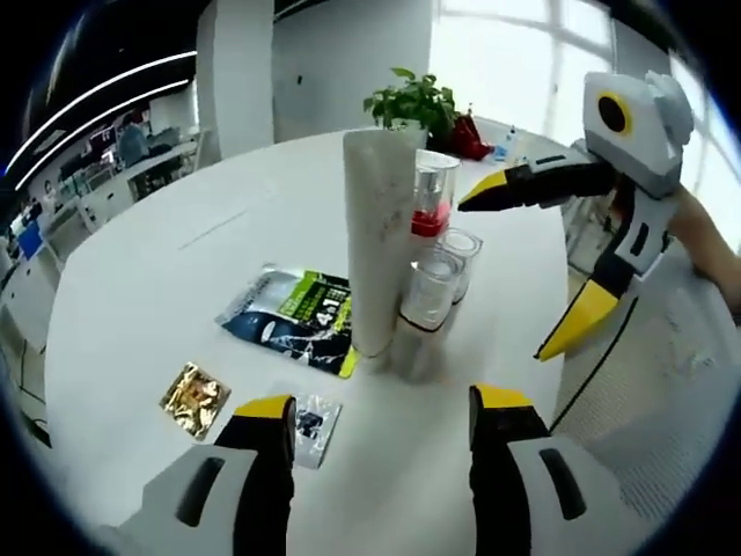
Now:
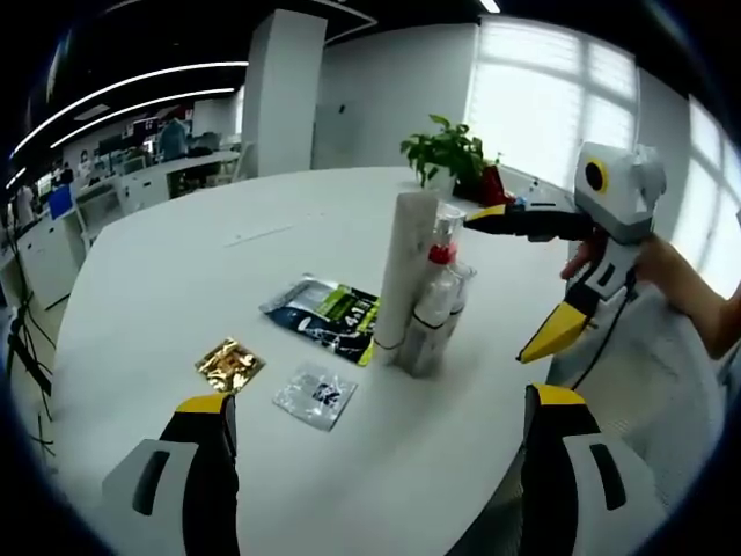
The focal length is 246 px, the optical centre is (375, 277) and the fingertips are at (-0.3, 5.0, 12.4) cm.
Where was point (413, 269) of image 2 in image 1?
[392, 252]
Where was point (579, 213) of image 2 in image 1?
[596, 163]
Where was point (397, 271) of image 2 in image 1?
[369, 258]
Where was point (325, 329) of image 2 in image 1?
[294, 334]
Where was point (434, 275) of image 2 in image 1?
[423, 258]
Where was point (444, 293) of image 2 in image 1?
[440, 284]
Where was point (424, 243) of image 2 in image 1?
[402, 212]
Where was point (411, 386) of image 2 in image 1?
[407, 397]
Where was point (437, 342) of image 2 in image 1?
[435, 343]
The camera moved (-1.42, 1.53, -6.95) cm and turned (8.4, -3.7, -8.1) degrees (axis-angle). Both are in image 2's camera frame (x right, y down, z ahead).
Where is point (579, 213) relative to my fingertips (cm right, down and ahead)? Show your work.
In image 1: (596, 163)
Lens distortion: too large to triangulate
Depth ≈ 16.6 cm
Right of the camera ≈ 19.2 cm
Down from the camera ≈ -6.1 cm
Offset = (right, down, depth) - fingertips = (19.2, -6.1, 16.6) - (-0.3, 5.0, 12.4) = (19.5, -11.1, 4.2) cm
Between the fingers? no
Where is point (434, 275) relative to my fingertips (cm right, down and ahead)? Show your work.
In image 1: (423, 258)
Lens distortion: small
Without the rotation = (423, 258) rotated by (-8.4, 3.7, 8.1) degrees = (439, 302)
Disparity in y = 302 - 275 = 27 px
Pixels from centre = 302 - 277 = 25 px
Depth = (focal length × move down - pixels from centre × move ahead) / disparity = (246 × 1.53 - 25 × (-6.95)) / 27 = (376.38 - (-173.75)) / 27 = 550.13 / 27 = 20.4 cm
Right of the camera = (x - centre x) × depth / focal length = (434 - 375) × 20.4 / 246 = 4.9 cm
Down from the camera = (y - centre y) × depth / focal length = (275 - 277) × 20.4 / 246 = -0.2 cm
Offset = (right, down, depth) - fingertips = (4.9, -0.2, 20.4) - (-0.3, 5.0, 12.4) = (5.2, -5.2, 8.0) cm
Between the fingers? no
